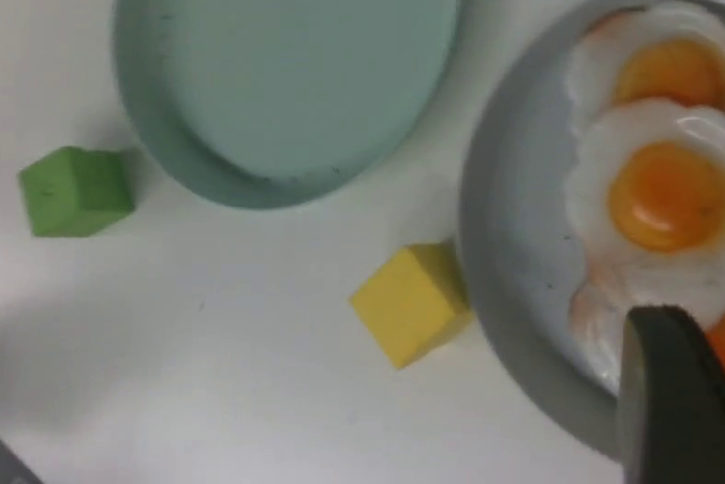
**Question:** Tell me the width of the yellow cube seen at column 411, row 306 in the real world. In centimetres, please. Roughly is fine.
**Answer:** About 4 cm.

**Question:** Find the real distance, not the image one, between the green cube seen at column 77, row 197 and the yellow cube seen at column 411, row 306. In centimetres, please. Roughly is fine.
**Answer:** About 18 cm.

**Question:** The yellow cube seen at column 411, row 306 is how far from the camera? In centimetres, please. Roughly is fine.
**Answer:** About 32 cm.

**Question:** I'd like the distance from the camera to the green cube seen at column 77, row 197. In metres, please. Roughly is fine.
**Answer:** About 0.40 m.

